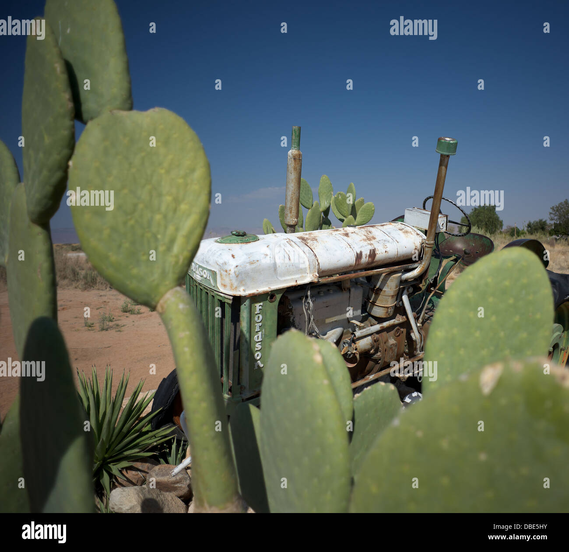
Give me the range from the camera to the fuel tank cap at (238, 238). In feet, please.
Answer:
Approximately 7.1 feet
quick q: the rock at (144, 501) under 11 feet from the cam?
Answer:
Yes
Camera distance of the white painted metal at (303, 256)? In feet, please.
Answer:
Approximately 7.1 feet
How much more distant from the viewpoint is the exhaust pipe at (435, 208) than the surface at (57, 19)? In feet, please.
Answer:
Approximately 4.0 feet
